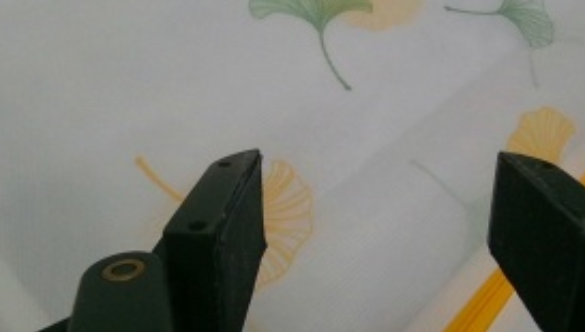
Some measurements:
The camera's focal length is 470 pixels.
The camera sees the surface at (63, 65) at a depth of 16.6 cm.
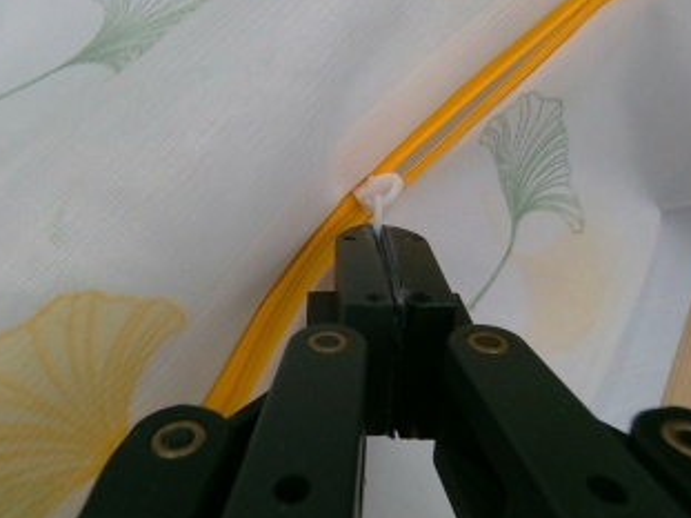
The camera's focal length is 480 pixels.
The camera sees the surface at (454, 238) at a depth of 14.3 cm.
